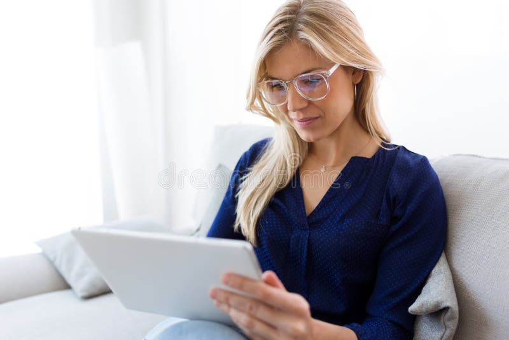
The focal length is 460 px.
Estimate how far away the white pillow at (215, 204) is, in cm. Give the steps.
Endpoints: (224, 165), (203, 236)
Real span ≈ 26.8 cm
Span in pixels = √((224 − 203)² + (236 − 165)²) = 74 px
Distance = focal length × real span ÷ span in pixels = 460 × 26.8 ÷ 74 = 166.6 cm
